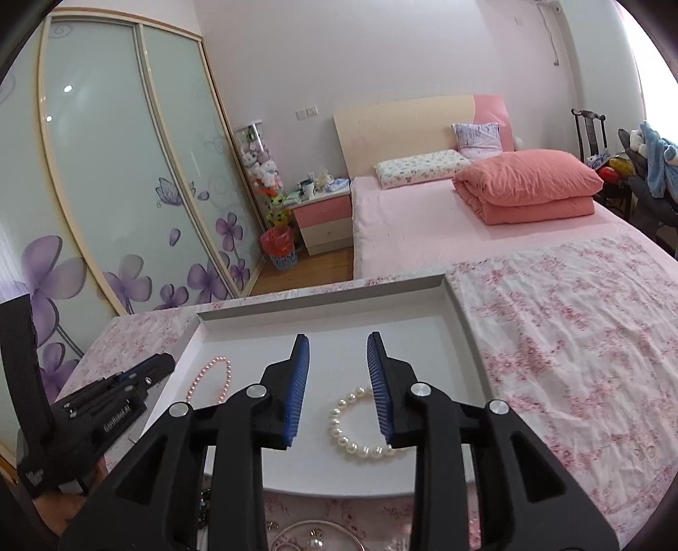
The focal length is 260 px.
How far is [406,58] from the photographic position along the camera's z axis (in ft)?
4.820

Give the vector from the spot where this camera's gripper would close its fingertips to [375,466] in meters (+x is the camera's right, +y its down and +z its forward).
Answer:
(0.025, 0.098, 0.017)

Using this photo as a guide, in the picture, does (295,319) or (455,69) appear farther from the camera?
(455,69)

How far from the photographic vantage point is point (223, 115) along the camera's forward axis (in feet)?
5.734

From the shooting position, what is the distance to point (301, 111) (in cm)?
177.7

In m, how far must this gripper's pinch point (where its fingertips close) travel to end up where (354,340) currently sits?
0.136

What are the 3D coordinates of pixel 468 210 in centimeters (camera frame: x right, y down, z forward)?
(61.5, -30.5, 110.5)

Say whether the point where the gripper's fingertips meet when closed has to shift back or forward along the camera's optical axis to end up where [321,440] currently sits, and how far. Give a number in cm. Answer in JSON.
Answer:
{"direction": "forward", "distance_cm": 4.7}

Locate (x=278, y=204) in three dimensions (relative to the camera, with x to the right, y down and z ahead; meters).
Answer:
(-0.479, -0.554, 1.976)

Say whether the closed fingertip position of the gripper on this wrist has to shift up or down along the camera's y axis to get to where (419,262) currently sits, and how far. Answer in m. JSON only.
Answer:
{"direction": "up", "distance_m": 0.080}

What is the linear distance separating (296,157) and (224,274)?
111.2 centimetres

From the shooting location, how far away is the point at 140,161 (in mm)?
969

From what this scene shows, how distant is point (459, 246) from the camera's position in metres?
0.890

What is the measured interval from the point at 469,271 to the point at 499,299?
0.063 m

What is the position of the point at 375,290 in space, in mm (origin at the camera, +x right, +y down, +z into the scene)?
(39, 16, 278)

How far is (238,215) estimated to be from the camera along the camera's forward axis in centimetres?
191.0

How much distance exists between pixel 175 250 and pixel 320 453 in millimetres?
1389

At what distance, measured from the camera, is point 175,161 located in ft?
3.923

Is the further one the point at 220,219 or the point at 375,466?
the point at 220,219

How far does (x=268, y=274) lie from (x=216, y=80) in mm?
1790

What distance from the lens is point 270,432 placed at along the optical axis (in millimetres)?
64

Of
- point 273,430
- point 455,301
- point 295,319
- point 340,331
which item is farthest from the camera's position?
point 295,319

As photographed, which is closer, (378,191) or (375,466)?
(375,466)

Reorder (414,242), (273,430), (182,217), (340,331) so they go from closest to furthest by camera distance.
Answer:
1. (273,430)
2. (340,331)
3. (414,242)
4. (182,217)

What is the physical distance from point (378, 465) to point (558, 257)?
1.112 ft

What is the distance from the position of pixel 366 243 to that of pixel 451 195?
61.4 cm

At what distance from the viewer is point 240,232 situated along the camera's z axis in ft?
6.240
